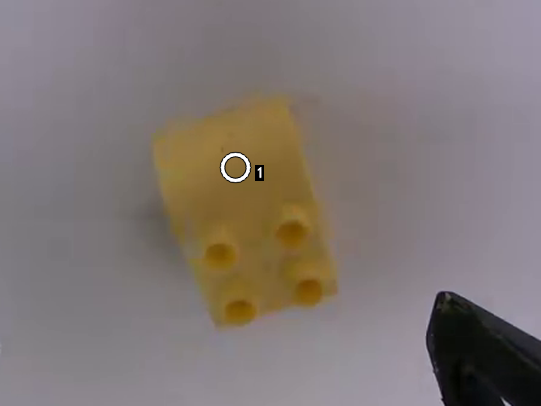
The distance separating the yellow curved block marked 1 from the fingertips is 0.03 m.
